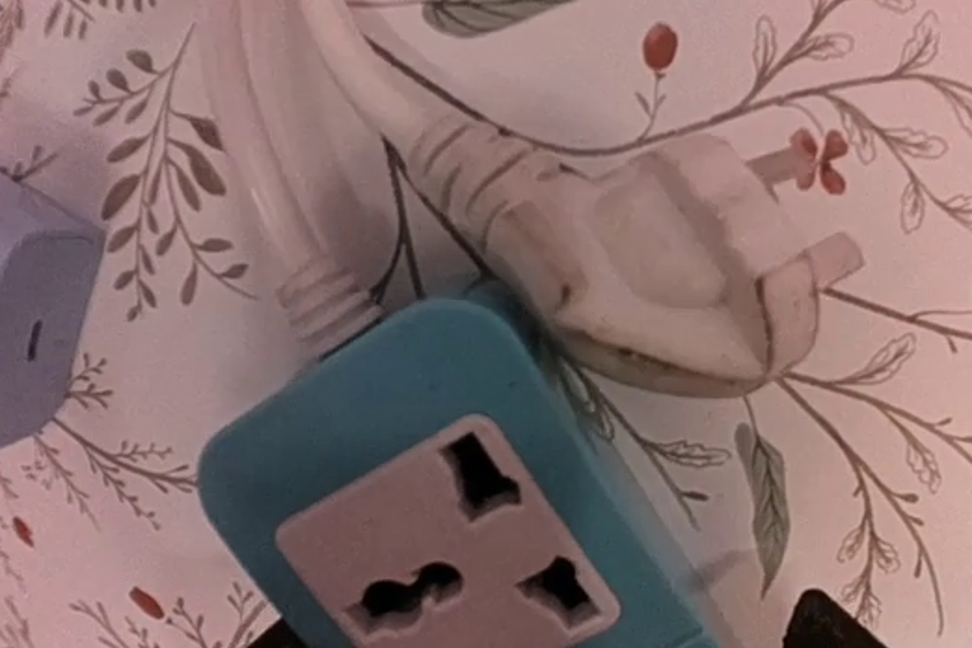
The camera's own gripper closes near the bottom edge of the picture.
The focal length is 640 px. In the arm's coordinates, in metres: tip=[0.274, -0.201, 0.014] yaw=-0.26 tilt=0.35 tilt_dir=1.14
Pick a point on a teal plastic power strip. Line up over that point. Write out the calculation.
Teal plastic power strip: at (475, 555)
Spot straight below the gripper: (566, 633)
Offset right in the picture ≈ -0.012 m
Offset up in the picture ≈ 0.025 m
Picture right, in the arm's axes = (cos(yaw), sin(yaw)) = (cos(-0.26), sin(-0.26)) = (0.966, -0.257)
Picture up, in the arm's axes = (-sin(yaw), cos(yaw)) = (0.257, 0.966)
Move = offset right × picture right + offset up × picture up = -0.012 × (0.966, -0.257) + 0.025 × (0.257, 0.966) = (-0.005, 0.027) m
Goal = tip + move = (0.274, -0.201) + (-0.005, 0.027) = (0.269, -0.174) m
Distance to move = √((-0.005)² + 0.027²) = 0.027 m
Lined up before moving (within 0.02 m)? 0.027 ≥ 0.02, so no
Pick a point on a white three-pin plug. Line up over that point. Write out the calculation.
White three-pin plug: at (673, 269)
Spot straight below the gripper: (566, 633)
Offset right in the picture ≈ 0.013 m
Offset up in the picture ≈ 0.058 m
Picture right, in the arm's axes = (cos(yaw), sin(yaw)) = (cos(-0.26), sin(-0.26)) = (0.966, -0.257)
Picture up, in the arm's axes = (-sin(yaw), cos(yaw)) = (0.257, 0.966)
Move = offset right × picture right + offset up × picture up = 0.013 × (0.966, -0.257) + 0.058 × (0.257, 0.966) = (0.027, 0.053) m
Goal = tip + move = (0.274, -0.201) + (0.027, 0.053) = (0.301, -0.148) m
Distance to move = √(0.027² + 0.053²) = 0.059 m
Lined up before moving (within 0.02 m)? 0.059 ≥ 0.02, so no
